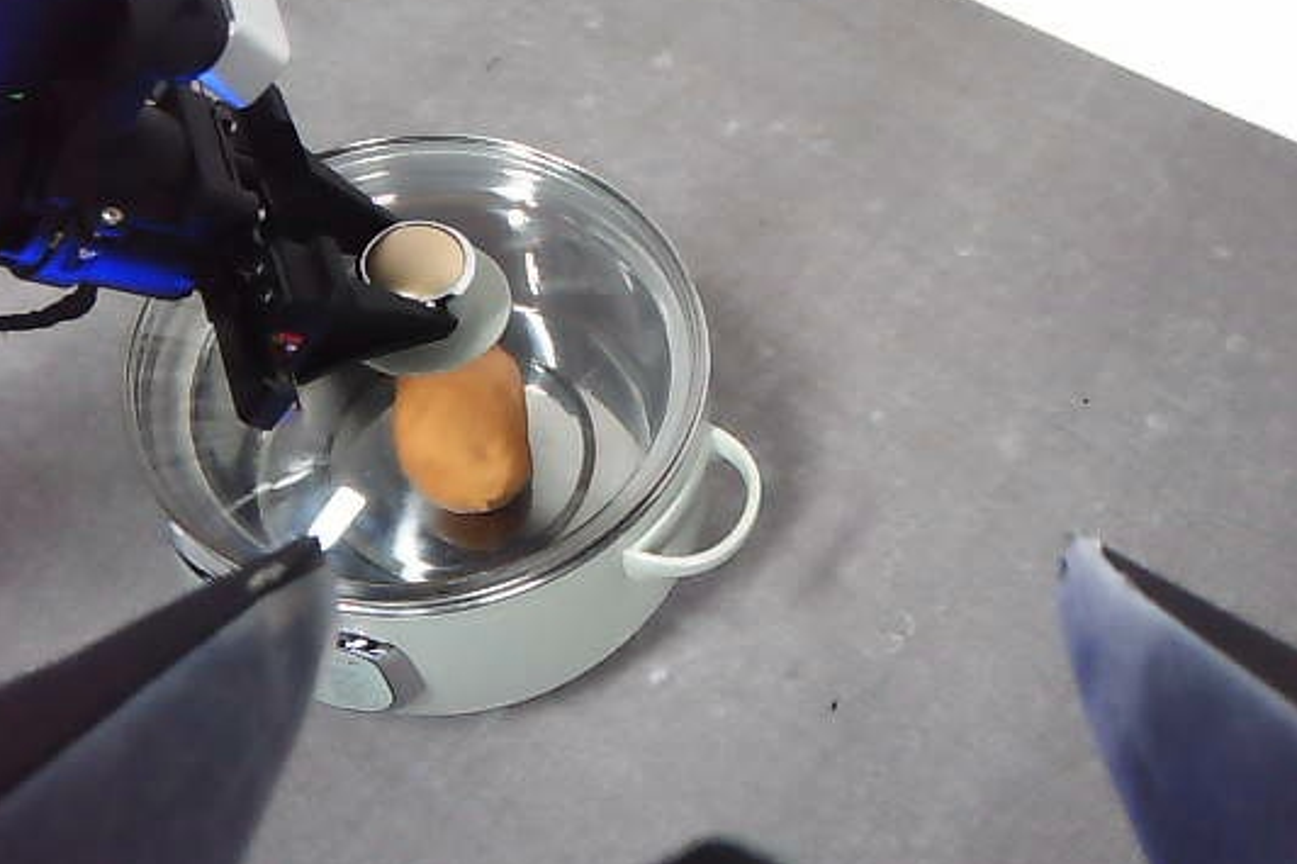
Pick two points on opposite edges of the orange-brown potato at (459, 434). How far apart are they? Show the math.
Physical size ≈ 6.0 cm
Edge pixels: (395, 443), (527, 425)
Apparent size = √((527 - 395)² + (443 - 425)²) = 133 px
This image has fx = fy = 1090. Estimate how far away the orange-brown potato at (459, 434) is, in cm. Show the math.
Depth = focal length × physical size / apparent size = 1090 × 6.0 / 133 = 49.2 cm
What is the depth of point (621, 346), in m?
0.547
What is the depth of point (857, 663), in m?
0.544
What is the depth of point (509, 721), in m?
0.519
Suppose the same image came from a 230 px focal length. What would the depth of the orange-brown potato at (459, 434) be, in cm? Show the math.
Depth = focal length × physical size / apparent size = 230 × 6.0 / 133 = 10.4 cm
